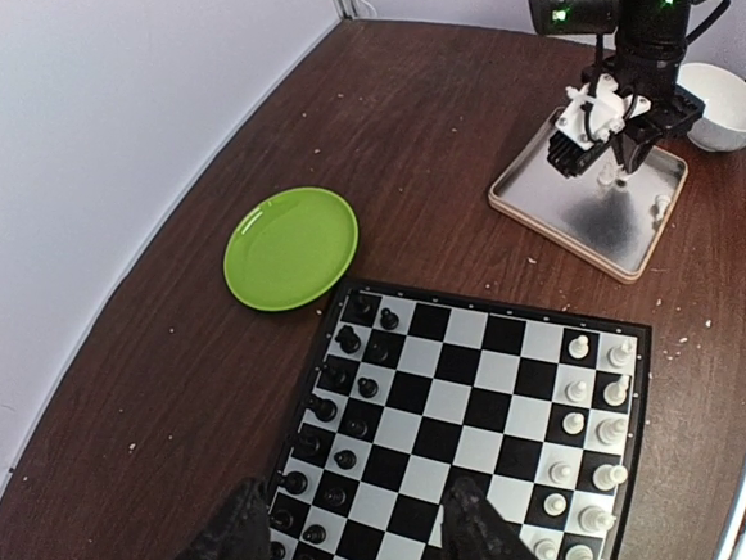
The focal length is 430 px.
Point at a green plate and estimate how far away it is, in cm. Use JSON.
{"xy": [292, 247], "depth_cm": 45.6}
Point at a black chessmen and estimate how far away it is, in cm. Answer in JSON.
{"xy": [322, 407], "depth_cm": 33.9}
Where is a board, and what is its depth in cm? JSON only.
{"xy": [471, 403], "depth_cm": 31.4}
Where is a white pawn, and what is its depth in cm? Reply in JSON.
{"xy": [609, 475], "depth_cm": 24.9}
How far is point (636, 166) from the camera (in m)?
0.338
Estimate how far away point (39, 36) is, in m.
0.350
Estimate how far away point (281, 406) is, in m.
0.376
